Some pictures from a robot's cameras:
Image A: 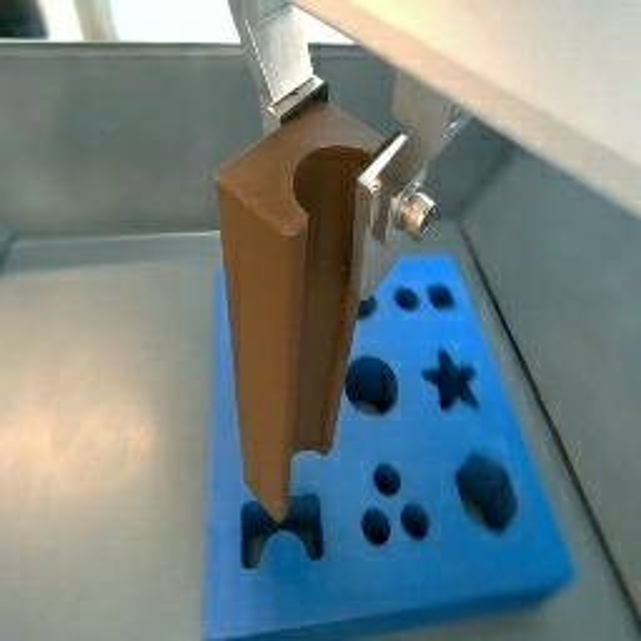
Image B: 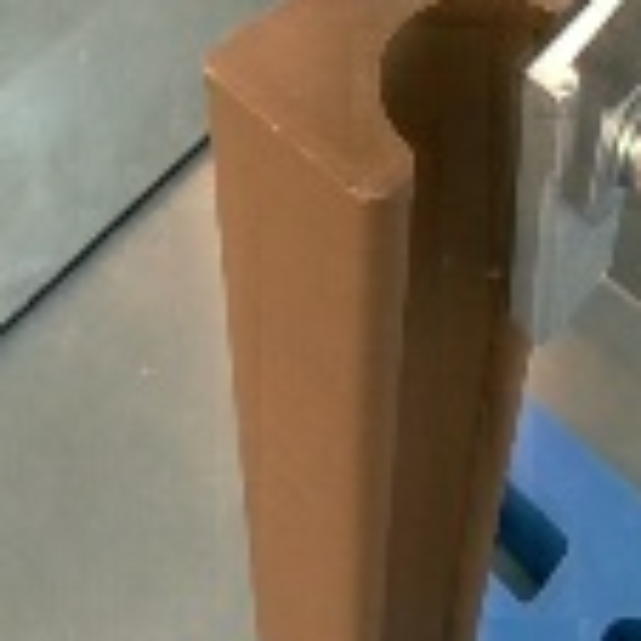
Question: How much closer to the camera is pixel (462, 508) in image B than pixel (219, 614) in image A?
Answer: 43 mm

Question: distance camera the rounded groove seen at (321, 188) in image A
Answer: 129 mm

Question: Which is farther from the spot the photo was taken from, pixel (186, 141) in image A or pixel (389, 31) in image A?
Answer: pixel (186, 141) in image A

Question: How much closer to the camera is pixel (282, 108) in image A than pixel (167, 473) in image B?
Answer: 330 mm

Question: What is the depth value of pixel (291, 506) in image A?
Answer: 267 mm

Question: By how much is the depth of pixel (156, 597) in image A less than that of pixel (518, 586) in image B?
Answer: 122 mm

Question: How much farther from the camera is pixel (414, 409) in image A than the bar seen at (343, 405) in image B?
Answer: 174 mm

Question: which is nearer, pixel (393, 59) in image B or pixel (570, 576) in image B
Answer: pixel (393, 59) in image B

